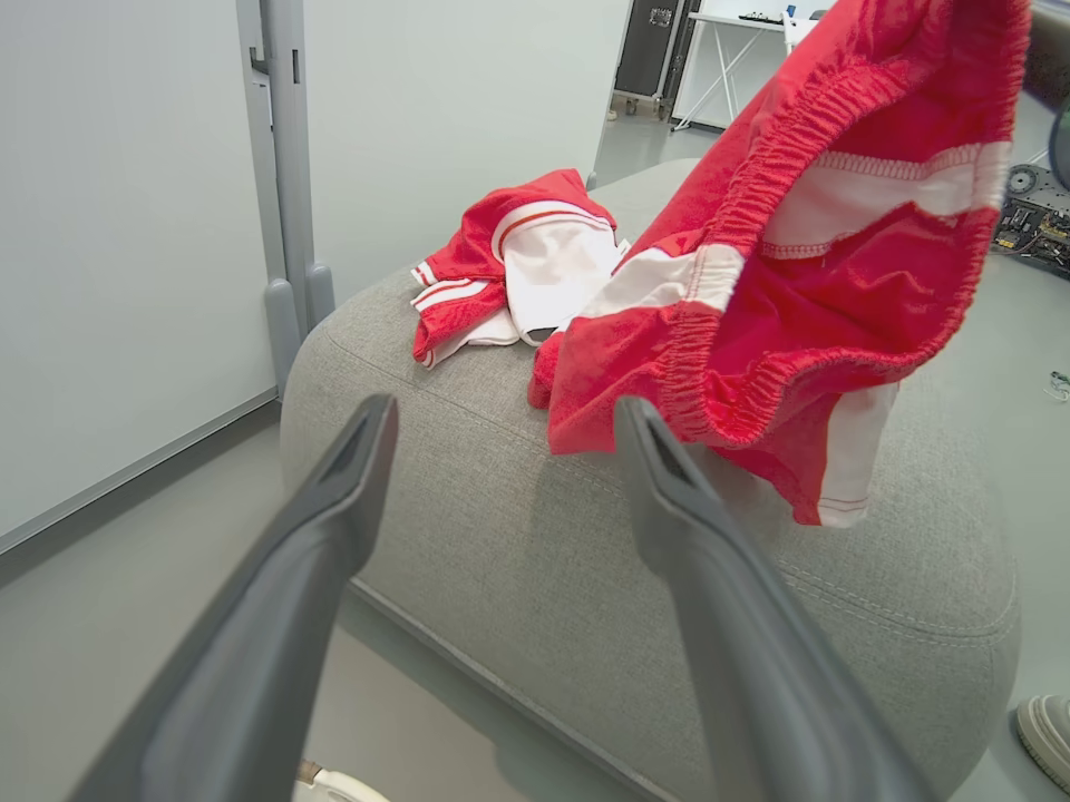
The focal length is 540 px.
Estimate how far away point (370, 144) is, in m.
0.753
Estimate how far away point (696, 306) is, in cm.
17.6
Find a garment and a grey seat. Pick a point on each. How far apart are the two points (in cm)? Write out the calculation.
Garment: at (788, 291), depth ≈ 22.8 cm
Grey seat: at (506, 571), depth ≈ 37.1 cm
Offset across the image ≈ 20.4 cm
Depth offset = 37.1 − 22.8 = 14.3 cm
Total distance = √(offset across the image² + depth offset²) = √(20.4² + 14.3²) = 24.9 cm
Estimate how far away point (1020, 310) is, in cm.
175.3
